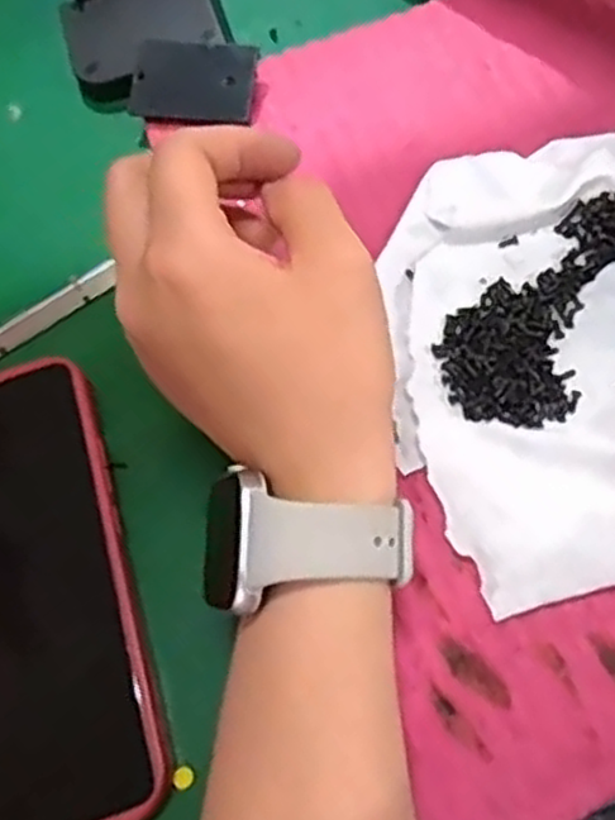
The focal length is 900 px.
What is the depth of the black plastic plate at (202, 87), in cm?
40.0
